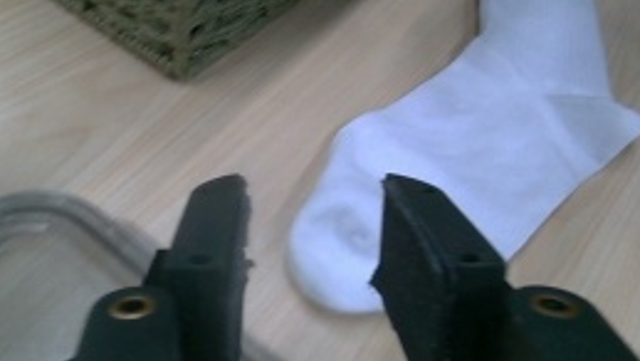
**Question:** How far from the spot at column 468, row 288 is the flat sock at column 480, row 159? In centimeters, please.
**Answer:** About 16.7 cm.

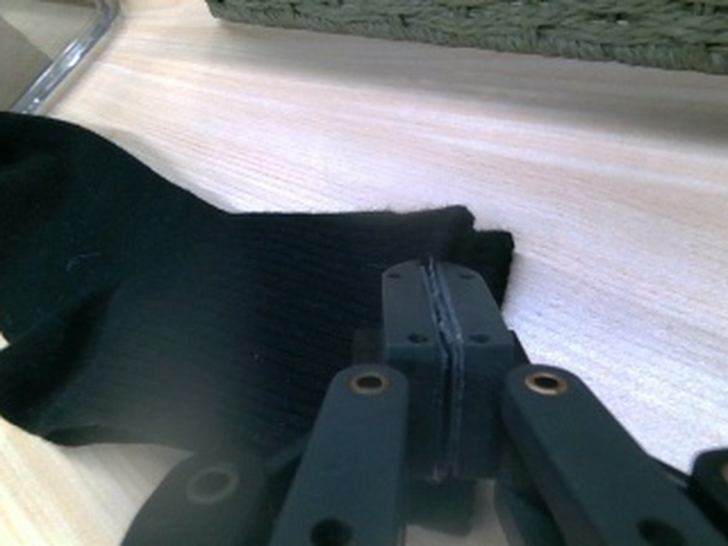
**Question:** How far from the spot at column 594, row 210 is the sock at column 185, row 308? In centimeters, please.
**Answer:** About 11.6 cm.

